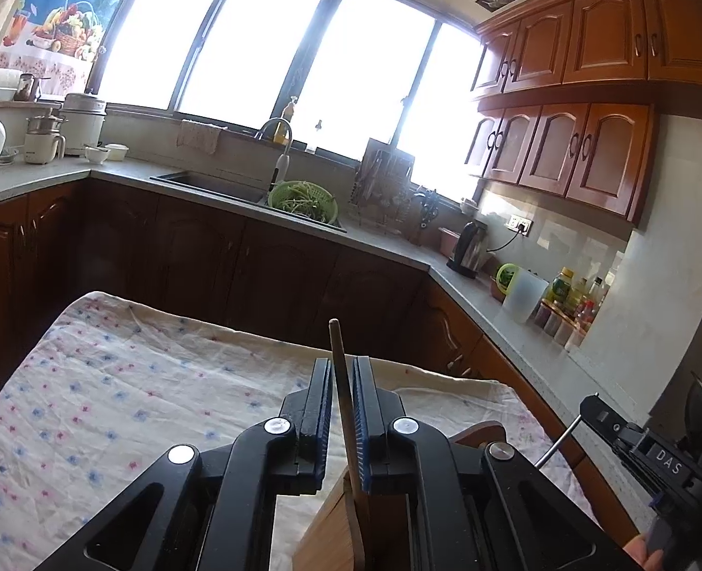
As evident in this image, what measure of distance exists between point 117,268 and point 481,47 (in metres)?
2.244

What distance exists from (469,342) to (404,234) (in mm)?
836

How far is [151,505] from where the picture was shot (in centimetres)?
4.7

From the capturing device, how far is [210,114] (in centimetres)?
149.9

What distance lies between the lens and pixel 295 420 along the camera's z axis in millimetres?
84

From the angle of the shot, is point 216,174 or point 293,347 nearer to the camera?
point 293,347

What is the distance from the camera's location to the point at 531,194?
1.349 meters

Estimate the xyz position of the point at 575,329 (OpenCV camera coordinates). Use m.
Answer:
(0.736, 0.140, 0.829)

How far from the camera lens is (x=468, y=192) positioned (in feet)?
6.210

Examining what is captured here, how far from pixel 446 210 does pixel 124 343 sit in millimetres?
1706

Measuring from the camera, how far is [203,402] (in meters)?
0.307

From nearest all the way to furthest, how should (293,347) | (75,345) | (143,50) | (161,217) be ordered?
(75,345), (293,347), (161,217), (143,50)

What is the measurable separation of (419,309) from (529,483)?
1.176 m

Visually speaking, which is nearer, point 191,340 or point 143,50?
point 191,340

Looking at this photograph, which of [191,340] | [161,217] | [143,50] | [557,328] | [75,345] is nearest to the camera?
[75,345]

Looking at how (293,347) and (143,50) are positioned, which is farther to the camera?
(143,50)

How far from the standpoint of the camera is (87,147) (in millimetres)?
958

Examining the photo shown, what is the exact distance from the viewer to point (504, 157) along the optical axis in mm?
1306

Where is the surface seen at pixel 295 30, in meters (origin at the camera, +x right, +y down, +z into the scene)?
(-0.305, -1.501, 1.379)

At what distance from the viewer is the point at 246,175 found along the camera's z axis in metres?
1.468

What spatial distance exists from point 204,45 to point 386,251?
1.646 meters

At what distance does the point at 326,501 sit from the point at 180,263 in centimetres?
112.3

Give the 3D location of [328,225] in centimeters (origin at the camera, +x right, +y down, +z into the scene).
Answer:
(-8.9, -23.5, 122.2)
